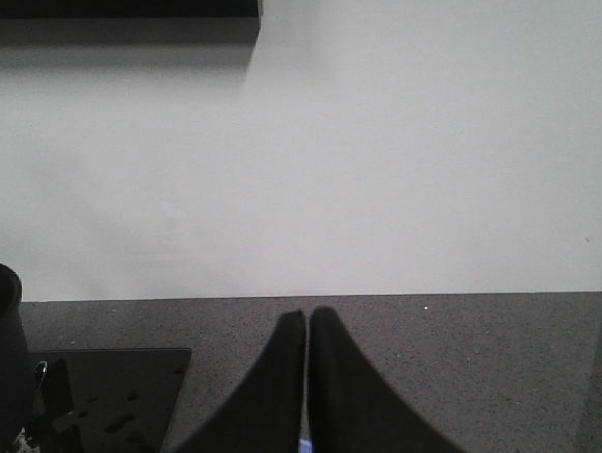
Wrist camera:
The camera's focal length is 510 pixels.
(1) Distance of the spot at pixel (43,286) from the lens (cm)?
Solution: 59.4
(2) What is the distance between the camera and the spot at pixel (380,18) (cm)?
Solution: 48.8
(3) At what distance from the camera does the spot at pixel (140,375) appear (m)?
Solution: 0.476
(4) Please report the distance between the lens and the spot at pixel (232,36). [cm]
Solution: 49.1
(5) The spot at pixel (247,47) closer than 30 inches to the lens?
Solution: Yes
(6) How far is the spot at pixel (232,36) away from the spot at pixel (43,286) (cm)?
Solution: 35.5
